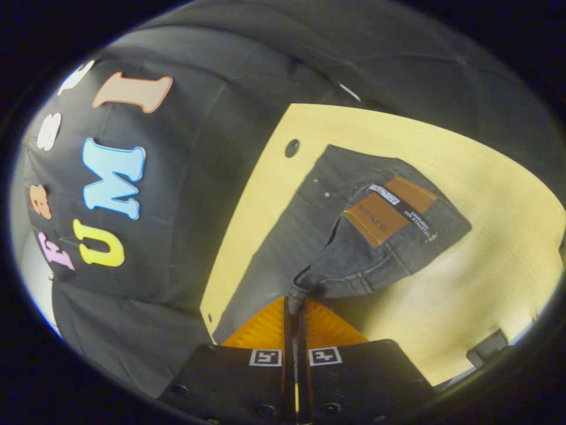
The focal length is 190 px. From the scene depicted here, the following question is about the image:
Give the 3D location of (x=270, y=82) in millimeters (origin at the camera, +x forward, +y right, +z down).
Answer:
(515, -50, -518)

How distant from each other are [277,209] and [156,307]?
1338 millimetres

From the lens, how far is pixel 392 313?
16.8cm

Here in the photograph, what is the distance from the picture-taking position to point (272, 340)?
0.074 meters

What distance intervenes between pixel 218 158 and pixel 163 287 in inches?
37.01

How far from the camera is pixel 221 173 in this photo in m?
0.669

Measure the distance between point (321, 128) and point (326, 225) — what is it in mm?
253

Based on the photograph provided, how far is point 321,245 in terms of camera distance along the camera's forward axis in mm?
285

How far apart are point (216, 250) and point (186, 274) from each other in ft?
0.890

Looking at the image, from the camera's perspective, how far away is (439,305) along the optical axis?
126 mm

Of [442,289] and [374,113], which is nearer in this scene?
[442,289]

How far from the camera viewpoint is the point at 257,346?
6.9cm

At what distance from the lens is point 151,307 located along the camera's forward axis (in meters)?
0.961

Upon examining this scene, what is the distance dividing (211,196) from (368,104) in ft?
2.436

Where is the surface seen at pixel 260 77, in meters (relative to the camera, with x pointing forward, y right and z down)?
(0.488, -0.086, -0.527)

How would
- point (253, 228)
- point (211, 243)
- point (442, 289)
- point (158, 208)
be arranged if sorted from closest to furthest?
point (442, 289), point (253, 228), point (158, 208), point (211, 243)

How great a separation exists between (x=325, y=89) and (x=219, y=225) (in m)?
0.792

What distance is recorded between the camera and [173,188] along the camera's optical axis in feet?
2.014

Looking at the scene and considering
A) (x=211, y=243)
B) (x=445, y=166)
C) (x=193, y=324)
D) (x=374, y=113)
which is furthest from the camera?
(x=193, y=324)

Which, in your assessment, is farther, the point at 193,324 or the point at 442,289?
the point at 193,324

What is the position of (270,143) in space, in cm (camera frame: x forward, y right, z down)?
(56.5, -4.2, -25.0)

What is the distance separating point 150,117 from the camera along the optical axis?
43.1 cm

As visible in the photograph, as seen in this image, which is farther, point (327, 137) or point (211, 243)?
point (211, 243)
